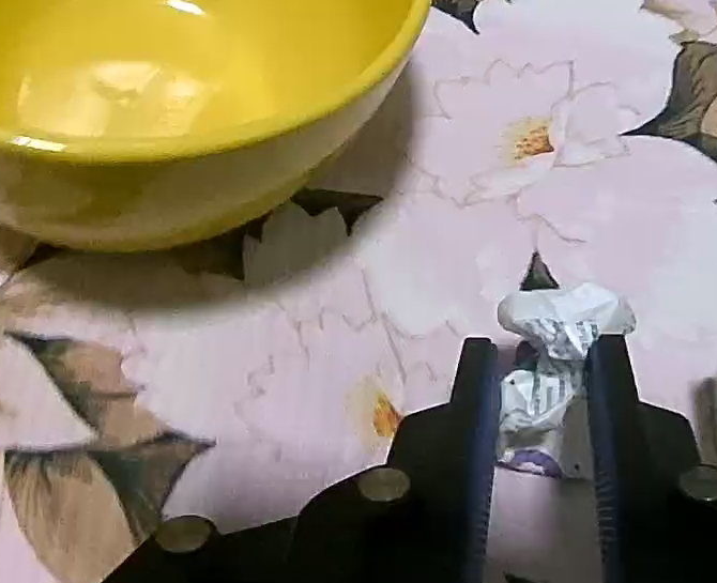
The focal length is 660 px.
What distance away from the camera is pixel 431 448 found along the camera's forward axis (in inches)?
3.69

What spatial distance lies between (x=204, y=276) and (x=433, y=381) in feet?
0.190

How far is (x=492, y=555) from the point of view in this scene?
0.404ft

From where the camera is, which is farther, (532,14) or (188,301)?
(532,14)

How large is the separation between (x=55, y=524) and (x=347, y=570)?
77 mm

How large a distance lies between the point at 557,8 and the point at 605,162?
5.8cm

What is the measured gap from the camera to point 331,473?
0.131m

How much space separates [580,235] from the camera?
0.163 meters

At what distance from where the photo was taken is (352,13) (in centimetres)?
16.5

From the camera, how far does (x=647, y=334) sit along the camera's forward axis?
0.152m

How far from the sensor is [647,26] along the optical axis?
182mm

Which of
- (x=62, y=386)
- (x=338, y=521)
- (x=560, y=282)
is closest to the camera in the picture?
(x=338, y=521)

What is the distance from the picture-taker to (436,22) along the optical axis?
0.195 meters

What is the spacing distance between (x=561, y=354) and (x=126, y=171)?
0.085 m

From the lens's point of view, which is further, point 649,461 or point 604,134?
point 604,134

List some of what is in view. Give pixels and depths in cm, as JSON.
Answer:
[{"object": "glossy yellow bowl", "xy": [137, 5], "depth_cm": 18.3}, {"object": "crumpled white paper", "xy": [560, 326], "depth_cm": 12.2}]

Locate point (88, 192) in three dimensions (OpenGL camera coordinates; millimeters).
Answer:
(-46, 14, -103)

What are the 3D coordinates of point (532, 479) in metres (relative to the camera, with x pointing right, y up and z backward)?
(0.035, -0.041, -0.133)
